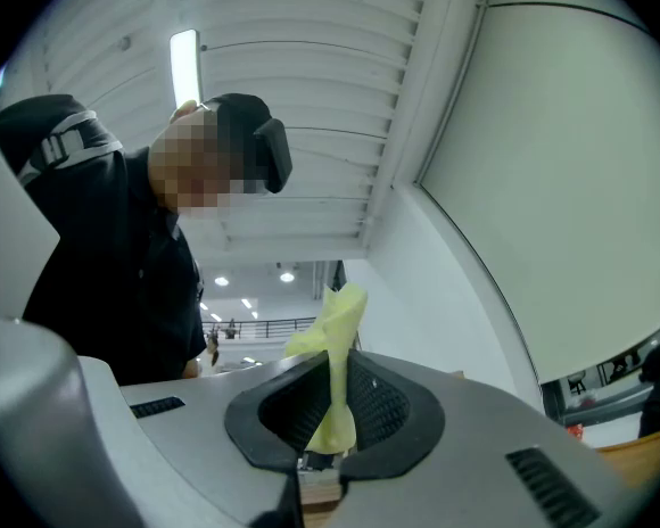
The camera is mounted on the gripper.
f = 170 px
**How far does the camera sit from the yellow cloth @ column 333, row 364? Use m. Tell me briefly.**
Depth: 0.10 m.

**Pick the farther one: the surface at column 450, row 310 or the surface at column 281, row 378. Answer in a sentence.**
The surface at column 450, row 310 is the farther one.

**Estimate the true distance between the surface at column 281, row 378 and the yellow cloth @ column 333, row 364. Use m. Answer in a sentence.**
I'd say 0.04 m.

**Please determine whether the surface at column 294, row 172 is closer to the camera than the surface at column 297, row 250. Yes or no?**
yes

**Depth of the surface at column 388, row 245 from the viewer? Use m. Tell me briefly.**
Depth: 1.84 m.

